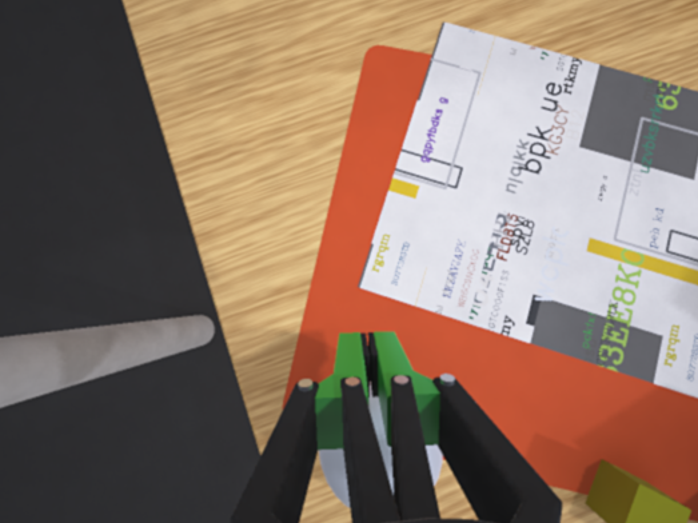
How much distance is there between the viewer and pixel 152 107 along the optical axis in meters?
1.11

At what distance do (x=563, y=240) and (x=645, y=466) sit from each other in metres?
0.15

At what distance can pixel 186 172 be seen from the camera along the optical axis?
243mm

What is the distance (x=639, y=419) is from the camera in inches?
8.57

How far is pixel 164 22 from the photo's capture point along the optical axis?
10.08 inches

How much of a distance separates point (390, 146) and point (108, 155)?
1205 millimetres

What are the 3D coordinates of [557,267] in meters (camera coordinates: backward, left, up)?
(-0.229, -0.141, -0.003)

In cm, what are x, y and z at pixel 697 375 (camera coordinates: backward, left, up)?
(-21.9, -22.5, -7.3)

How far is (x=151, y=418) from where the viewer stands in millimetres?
1007

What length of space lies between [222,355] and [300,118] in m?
0.93

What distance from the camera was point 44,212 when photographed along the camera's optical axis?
42.51 inches

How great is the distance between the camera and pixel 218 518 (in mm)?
974

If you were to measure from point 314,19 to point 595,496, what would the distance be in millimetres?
374

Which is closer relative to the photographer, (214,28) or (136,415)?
(214,28)

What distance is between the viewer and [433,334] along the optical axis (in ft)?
0.74
